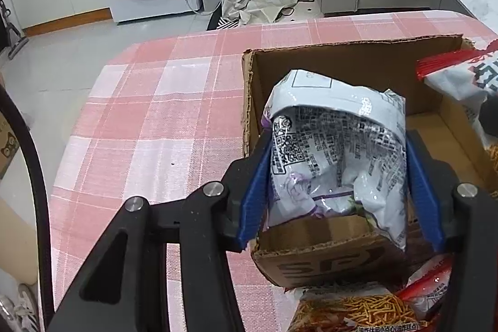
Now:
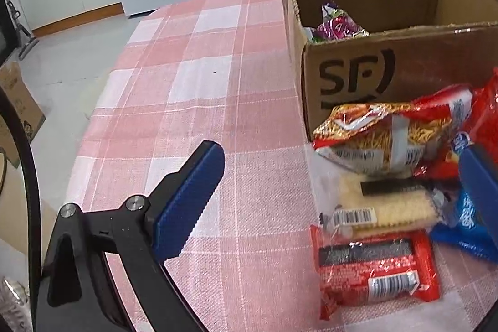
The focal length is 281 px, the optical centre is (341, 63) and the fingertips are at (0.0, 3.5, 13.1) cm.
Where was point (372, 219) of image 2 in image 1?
out of view
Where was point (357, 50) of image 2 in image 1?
[330, 255]
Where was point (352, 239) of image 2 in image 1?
out of view
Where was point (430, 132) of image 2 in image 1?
out of view
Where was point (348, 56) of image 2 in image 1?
[316, 259]
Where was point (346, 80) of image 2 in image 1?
[316, 268]
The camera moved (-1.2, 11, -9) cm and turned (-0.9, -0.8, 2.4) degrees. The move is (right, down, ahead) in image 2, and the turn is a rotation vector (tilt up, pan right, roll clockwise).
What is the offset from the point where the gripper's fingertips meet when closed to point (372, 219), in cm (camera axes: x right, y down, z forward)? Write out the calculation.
Same point in image 1: out of view, so can't triangulate
Estimated depth ≈ 17.3 cm
Right of the camera ≈ 2.1 cm
Down from the camera ≈ 10.8 cm
Offset = (right, down, depth) - fingertips = (2.1, 10.8, 17.3) - (0.0, 3.5, 13.1) = (2.1, 7.3, 4.2) cm
Between the fingers? no
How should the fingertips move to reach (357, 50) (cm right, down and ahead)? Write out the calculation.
Same point in image 1: (330, 255)
Lens distortion: too large to triangulate
Estimated depth ≈ 21.4 cm
Right of the camera = (x - centre x) · depth / focal length = (357 - 341) · 21.4 / 281 = 1.2 cm
Down from the camera = (y - centre y) · depth / focal length = (50 - 63) · 21.4 / 281 = -1.0 cm
Offset = (right, down, depth) - fingertips = (1.2, -1.0, 21.4) - (0.0, 3.5, 13.1) = (1.2, -4.5, 8.3) cm
Between the fingers? no
